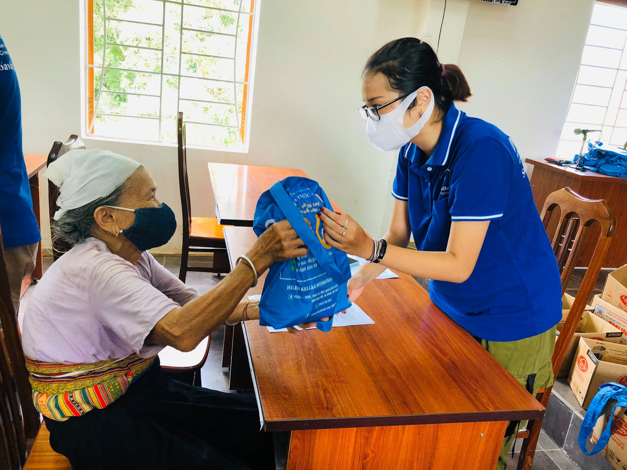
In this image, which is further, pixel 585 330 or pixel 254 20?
pixel 254 20

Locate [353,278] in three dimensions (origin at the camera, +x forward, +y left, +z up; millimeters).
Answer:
(1504, -126, -137)

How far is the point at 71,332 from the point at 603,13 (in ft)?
17.6

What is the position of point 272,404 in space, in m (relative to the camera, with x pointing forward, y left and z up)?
(1.01, 0.09, -0.36)

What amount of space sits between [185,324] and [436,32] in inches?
139

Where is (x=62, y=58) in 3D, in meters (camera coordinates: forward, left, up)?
(3.36, 1.76, 1.24)

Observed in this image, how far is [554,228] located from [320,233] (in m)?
3.72

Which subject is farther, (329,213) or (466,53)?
(466,53)

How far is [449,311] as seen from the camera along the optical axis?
4.88 ft

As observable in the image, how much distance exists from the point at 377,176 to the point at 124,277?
335cm

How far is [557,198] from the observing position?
1.83 metres

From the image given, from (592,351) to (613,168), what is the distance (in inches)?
99.5

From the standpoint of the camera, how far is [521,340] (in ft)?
4.49

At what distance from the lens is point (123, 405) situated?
3.84 ft

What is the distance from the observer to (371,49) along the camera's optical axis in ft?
12.6

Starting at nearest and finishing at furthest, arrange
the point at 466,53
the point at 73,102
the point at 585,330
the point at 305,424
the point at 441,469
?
1. the point at 305,424
2. the point at 441,469
3. the point at 585,330
4. the point at 73,102
5. the point at 466,53

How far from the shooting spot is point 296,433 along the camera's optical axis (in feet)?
3.37

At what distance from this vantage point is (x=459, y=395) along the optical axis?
112cm

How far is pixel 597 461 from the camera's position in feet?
6.49

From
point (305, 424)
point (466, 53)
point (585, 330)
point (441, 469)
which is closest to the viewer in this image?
point (305, 424)

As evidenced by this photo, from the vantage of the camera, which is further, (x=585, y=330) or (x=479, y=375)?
(x=585, y=330)

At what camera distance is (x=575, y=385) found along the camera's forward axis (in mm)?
2352

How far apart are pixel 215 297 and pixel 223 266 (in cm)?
199
